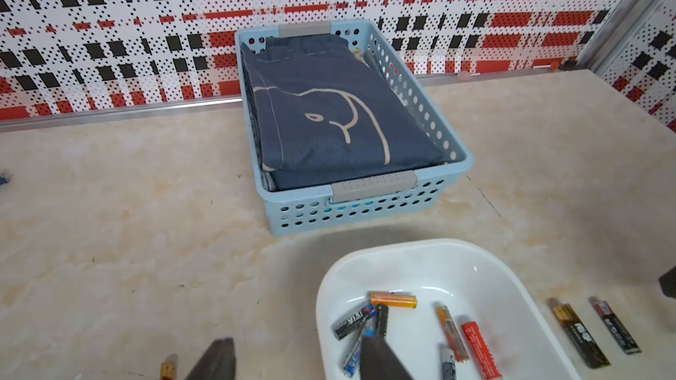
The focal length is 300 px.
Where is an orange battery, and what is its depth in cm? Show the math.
Position in the image: (397, 301)
Edges: (369, 297), (417, 302)
Size in pixels = sqrt((417 - 369)^2 + (302 - 297)^2) = 48 px
Actual size ≈ 4.4 cm
Distance from the camera = focal length * actual size / size in pixels = 300 * 4.4 / 48 = 27.5 cm
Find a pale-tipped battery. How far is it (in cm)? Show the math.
Position in the image: (365, 312)
Edges: (335, 336), (375, 306)
Size in pixels = sqrt((375 - 335)^2 + (336 - 306)^2) = 50 px
Actual size ≈ 4.5 cm
Distance from the camera = focal length * actual size / size in pixels = 300 * 4.5 / 50 = 27.0 cm
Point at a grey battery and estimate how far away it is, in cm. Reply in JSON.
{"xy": [447, 356], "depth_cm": 25.6}
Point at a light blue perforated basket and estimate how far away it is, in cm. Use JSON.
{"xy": [392, 186], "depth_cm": 26.7}
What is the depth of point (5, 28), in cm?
38.2
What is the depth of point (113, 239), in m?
0.32
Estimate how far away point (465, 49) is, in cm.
54.5
